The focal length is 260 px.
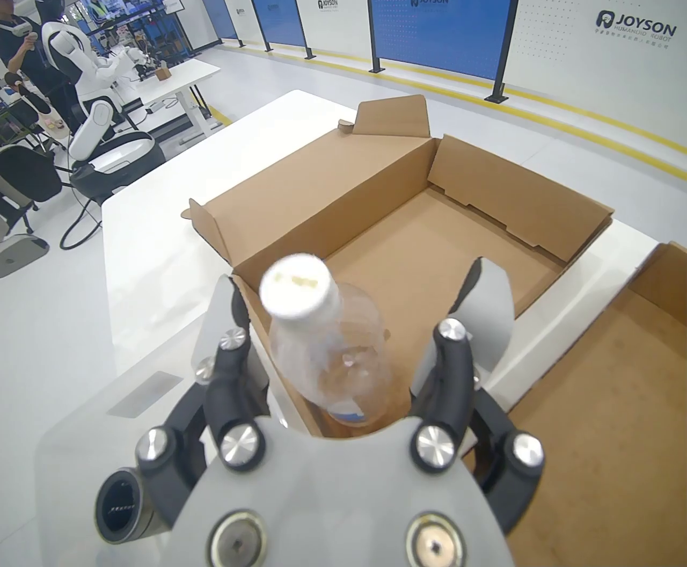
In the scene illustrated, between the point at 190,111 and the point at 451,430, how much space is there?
3.110 meters

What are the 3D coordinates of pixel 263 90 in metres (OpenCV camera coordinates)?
(-1.011, -2.325, 3.181)

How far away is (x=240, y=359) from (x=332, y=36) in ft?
13.978

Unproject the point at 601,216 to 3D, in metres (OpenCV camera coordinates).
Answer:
(0.235, -0.052, 0.222)

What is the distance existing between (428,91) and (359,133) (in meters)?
2.390

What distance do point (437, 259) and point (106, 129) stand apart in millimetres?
2746

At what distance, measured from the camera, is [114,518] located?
17.0cm

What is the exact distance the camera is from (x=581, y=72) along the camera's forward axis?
148.7 cm

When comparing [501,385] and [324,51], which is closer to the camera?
[501,385]

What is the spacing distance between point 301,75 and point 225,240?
12.649ft

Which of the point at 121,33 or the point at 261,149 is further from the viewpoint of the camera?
the point at 121,33

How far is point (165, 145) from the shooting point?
2711mm

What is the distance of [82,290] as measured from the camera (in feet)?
5.137

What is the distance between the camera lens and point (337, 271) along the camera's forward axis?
0.331 meters

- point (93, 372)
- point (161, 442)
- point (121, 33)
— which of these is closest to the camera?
point (161, 442)

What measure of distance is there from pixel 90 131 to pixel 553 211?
2841 mm

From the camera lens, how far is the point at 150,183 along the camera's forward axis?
1.946 feet

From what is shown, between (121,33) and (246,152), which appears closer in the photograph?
(246,152)

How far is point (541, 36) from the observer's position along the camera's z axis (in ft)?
5.004

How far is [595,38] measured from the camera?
1306 millimetres

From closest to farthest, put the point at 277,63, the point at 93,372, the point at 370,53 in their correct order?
1. the point at 93,372
2. the point at 370,53
3. the point at 277,63

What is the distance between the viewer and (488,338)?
0.286 ft

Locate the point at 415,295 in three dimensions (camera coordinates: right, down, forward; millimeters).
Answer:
(81, 25, 289)
